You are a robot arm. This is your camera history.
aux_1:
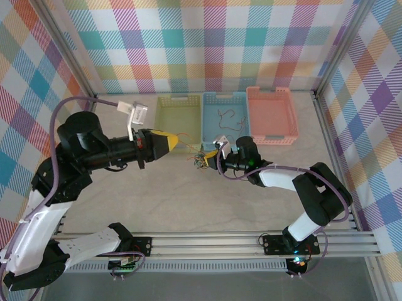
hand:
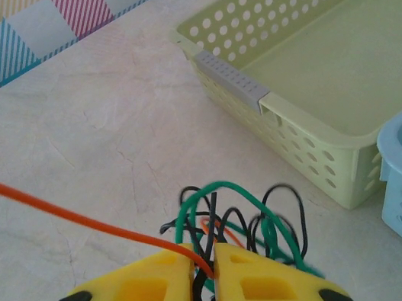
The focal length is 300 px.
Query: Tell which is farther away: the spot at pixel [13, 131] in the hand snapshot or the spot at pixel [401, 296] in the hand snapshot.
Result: the spot at pixel [13, 131] in the hand snapshot
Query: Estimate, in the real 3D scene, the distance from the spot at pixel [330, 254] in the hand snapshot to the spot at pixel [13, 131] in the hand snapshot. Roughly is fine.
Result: about 420 millimetres
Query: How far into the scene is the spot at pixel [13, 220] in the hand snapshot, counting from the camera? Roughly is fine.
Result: about 300 millimetres
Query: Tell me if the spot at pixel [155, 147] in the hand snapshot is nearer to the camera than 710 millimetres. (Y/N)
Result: Y
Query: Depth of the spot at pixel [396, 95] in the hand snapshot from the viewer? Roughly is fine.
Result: about 247 millimetres
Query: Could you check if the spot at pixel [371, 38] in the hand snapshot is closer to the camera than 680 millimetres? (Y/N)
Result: Y
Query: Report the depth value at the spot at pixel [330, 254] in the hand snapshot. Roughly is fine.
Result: about 189 millimetres
